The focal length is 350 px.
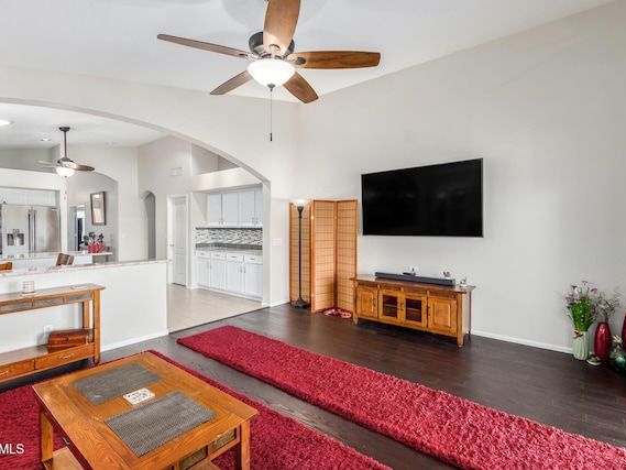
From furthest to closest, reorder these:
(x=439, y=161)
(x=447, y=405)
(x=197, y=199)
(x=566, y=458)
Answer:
(x=197, y=199)
(x=439, y=161)
(x=447, y=405)
(x=566, y=458)

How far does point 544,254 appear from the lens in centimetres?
398

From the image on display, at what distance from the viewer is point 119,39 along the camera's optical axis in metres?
3.09

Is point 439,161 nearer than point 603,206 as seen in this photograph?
No

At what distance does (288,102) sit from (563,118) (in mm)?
4003

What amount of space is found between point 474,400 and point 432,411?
45 cm

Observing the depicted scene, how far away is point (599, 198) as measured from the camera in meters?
3.66

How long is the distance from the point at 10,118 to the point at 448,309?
6859mm

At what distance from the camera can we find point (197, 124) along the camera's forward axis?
187 inches

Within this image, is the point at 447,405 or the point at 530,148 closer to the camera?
the point at 447,405

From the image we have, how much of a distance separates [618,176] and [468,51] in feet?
7.11

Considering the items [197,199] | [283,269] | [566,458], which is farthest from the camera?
[197,199]

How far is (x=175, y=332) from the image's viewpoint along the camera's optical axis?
14.5 ft

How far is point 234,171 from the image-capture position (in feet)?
21.7

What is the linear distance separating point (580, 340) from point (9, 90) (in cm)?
612

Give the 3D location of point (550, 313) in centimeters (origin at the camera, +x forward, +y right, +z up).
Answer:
(396, 259, -86)

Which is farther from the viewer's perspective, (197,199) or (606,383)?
(197,199)

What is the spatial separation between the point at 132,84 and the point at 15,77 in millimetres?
1101

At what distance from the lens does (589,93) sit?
3697mm

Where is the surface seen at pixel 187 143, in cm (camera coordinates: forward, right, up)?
(737, -268, 194)

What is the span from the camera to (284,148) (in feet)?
19.8

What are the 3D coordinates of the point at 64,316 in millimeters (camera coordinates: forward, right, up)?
(3519, -2571, -841)

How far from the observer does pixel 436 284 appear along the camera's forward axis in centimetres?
444
